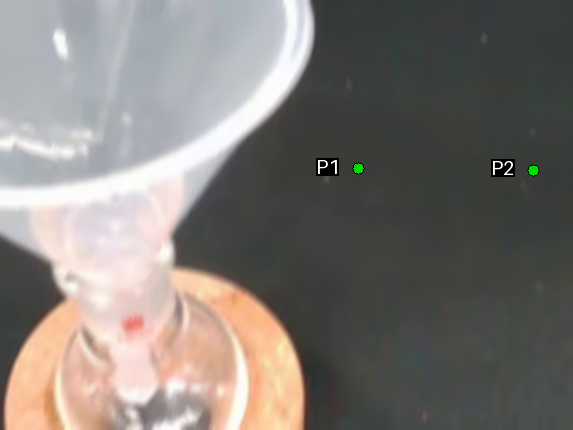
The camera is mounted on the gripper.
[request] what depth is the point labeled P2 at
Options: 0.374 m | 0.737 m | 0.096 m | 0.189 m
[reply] 0.374 m
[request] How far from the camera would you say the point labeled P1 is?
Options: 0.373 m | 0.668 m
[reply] 0.373 m
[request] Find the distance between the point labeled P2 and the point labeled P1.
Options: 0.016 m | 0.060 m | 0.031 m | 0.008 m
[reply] 0.060 m
